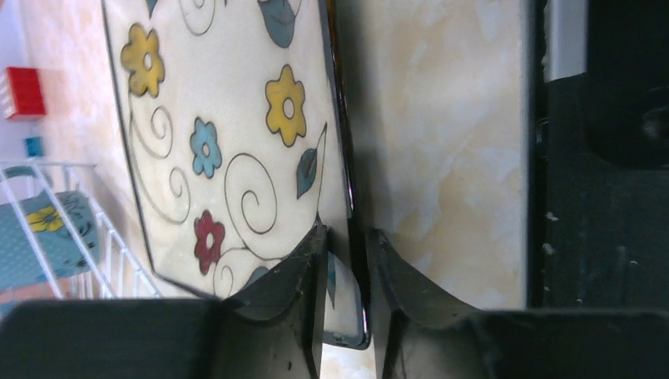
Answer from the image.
**Would pixel (373, 266) be farther from the viewpoint than pixel (163, 16)?**
No

**Depth reading at pixel (619, 121)? Answer in m.**
Roughly 0.087 meters

**How much more distant from the viewpoint is pixel (194, 174) than pixel (612, 42)? Answer in m.**
Roughly 0.134 meters

**what is distance between pixel (373, 266) and pixel (200, 152)
Answer in m.**
Roughly 0.143 meters

